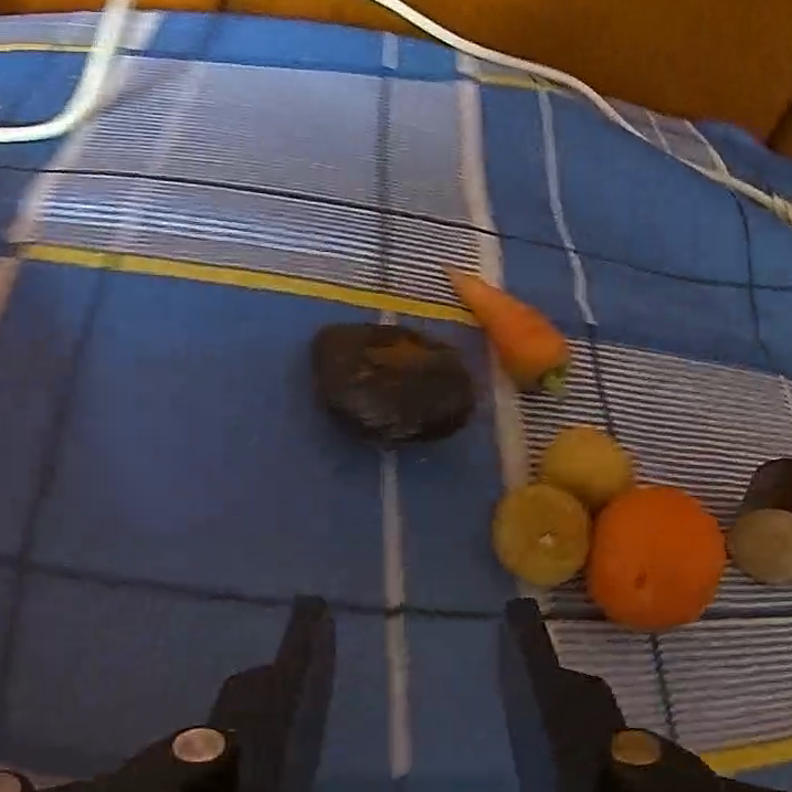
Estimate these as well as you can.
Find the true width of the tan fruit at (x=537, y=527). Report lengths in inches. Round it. 1 in.
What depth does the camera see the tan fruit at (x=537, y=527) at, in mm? 172 mm.
